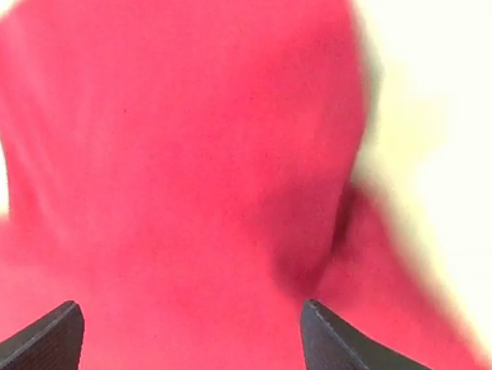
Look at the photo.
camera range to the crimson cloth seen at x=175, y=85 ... 22.6 centimeters
